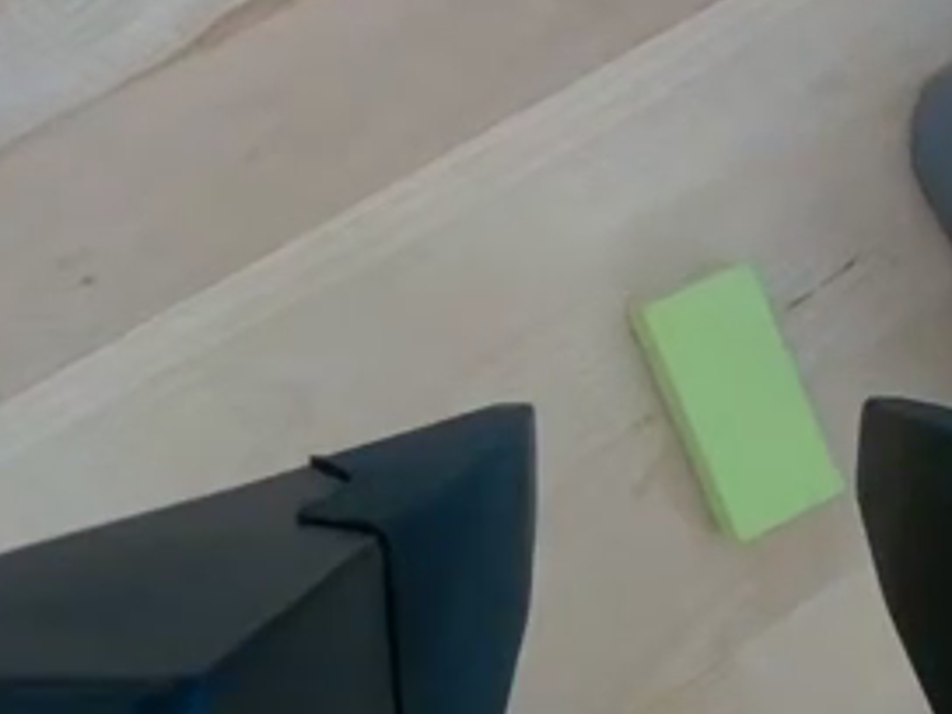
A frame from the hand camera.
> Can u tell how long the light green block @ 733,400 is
6.1 centimeters.
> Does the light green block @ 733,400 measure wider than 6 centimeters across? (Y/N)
N.
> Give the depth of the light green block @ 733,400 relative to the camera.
26.5 centimeters.
